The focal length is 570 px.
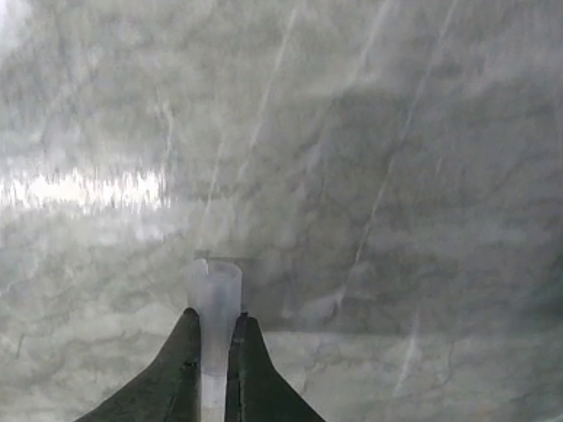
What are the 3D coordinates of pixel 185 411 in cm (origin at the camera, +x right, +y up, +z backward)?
(-1.4, -3.0, -8.2)

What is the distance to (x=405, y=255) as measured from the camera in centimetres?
14.4

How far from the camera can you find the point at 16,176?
0.445 feet

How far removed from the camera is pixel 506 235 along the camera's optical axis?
142 mm

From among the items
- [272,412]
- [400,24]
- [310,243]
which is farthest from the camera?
[310,243]

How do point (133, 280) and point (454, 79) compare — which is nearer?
point (454, 79)

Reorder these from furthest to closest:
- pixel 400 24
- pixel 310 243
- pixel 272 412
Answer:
pixel 310 243 → pixel 400 24 → pixel 272 412

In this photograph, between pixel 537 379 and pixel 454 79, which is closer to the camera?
pixel 454 79

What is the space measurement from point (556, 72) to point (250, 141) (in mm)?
66

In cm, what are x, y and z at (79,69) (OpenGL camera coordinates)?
(-4.5, 3.1, -12.6)

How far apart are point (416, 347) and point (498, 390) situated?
2.9cm

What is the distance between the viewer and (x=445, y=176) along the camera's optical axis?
136 mm

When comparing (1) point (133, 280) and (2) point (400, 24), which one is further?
(1) point (133, 280)

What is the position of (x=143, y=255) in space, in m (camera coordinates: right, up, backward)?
(-0.036, -0.011, -0.144)

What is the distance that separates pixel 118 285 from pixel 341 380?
2.66 inches

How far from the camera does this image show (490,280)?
0.482ft

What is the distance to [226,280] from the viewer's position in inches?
5.67

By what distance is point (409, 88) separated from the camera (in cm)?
12.8

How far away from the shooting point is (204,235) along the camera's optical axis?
14.2cm

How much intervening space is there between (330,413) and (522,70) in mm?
104

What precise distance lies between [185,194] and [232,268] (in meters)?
0.023

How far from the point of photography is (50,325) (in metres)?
0.154

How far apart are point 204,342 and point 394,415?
77 millimetres
